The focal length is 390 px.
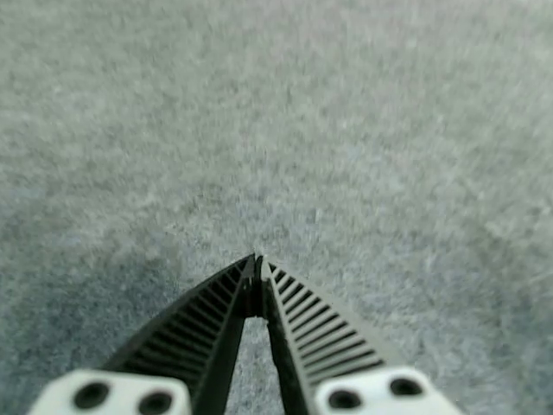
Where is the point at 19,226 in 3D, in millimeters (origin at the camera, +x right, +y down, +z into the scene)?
(-129, 11, 202)

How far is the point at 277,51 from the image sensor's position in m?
0.271

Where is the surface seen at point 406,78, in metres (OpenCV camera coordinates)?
(0.092, -0.085, 0.267)

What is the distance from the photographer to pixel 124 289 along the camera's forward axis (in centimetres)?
18.8

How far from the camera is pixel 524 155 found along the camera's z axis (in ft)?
0.809

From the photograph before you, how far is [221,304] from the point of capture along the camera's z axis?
0.350 feet

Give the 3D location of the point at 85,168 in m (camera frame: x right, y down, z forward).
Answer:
(-0.103, -0.020, 0.221)

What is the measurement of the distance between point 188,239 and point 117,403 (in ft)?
0.449

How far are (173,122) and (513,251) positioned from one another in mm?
208

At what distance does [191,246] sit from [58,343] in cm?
7.2

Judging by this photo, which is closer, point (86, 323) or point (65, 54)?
point (86, 323)

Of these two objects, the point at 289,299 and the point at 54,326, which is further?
the point at 54,326

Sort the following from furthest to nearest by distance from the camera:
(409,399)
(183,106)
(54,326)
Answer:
(183,106)
(54,326)
(409,399)

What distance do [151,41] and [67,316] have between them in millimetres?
188

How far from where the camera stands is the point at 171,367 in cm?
8.3

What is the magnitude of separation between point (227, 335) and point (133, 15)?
0.264 meters

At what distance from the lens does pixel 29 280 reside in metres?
0.188

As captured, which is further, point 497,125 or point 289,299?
point 497,125

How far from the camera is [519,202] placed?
0.753 ft

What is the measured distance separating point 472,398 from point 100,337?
168mm

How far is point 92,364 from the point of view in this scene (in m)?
0.170

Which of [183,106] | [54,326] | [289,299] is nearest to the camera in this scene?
[289,299]

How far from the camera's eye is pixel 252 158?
234 millimetres
